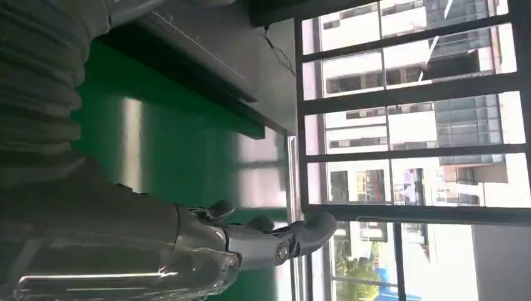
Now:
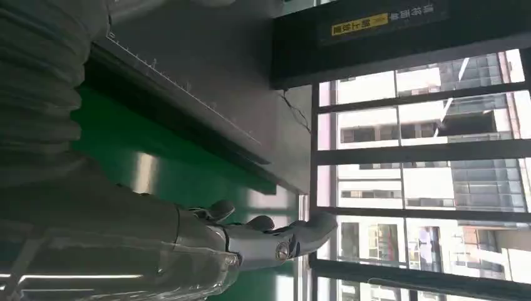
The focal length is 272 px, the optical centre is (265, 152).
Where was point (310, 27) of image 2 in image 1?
out of view
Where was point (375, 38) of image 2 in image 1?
out of view
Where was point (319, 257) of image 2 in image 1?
[310, 202]
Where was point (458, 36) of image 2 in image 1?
out of view
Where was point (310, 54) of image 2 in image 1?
out of view
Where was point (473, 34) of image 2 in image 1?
out of view
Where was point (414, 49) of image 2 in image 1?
out of view
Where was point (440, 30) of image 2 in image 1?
out of view
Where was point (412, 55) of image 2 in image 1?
out of view
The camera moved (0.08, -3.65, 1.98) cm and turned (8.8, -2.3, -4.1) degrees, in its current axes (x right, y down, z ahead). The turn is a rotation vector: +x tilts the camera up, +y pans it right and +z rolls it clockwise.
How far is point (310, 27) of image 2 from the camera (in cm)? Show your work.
In image 1: out of view, so can't triangulate
Depth ≈ 50.5 cm
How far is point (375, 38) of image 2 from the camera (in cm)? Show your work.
In image 1: out of view, so can't triangulate
Depth ≈ 44.4 cm
